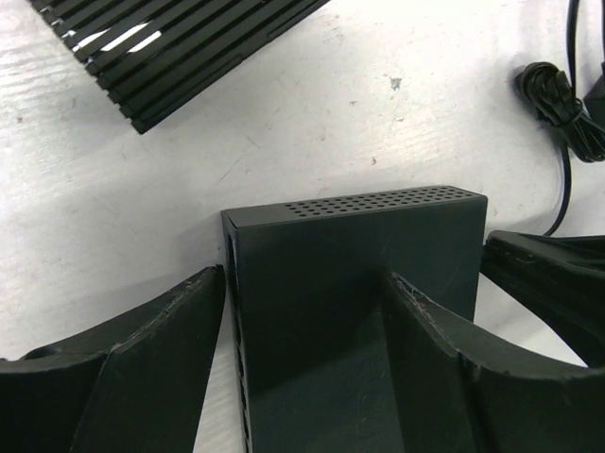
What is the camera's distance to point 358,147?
6.36 inches

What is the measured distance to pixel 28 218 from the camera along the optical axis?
0.125m

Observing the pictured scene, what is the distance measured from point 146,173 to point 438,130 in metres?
0.118

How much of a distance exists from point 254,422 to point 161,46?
0.414 feet

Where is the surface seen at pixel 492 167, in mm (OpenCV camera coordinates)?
(91, -28, 192)

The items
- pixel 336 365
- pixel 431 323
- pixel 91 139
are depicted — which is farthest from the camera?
pixel 336 365

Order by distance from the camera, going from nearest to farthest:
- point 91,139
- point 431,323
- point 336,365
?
point 431,323 < point 91,139 < point 336,365

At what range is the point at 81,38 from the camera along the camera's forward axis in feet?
0.316

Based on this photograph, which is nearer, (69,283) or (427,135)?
(69,283)

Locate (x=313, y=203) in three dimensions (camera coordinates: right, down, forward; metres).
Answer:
(0.004, -0.009, 0.155)

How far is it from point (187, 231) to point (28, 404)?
95mm

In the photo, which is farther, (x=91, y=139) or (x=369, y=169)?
(x=369, y=169)

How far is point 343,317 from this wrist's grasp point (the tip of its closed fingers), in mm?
22

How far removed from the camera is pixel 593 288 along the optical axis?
0.140 metres

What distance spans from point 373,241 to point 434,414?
7.3cm

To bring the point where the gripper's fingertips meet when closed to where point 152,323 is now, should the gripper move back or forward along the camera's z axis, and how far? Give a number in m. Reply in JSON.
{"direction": "back", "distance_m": 0.056}

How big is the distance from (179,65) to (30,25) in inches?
1.79

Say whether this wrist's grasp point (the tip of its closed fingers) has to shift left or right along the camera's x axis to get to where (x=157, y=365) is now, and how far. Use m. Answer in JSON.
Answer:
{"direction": "left", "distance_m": 0.032}

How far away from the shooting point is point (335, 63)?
0.487 feet

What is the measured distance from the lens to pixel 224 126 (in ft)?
0.459

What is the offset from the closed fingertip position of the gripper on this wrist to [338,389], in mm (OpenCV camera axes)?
(15, 45, 8)

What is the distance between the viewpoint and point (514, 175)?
198 millimetres

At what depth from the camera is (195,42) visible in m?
0.105

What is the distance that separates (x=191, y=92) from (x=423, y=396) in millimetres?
93

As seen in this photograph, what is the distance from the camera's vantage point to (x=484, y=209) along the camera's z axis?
0.160 meters

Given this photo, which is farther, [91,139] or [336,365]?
[336,365]

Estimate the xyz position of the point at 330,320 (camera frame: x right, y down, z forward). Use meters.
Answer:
(0.010, 0.034, 0.147)
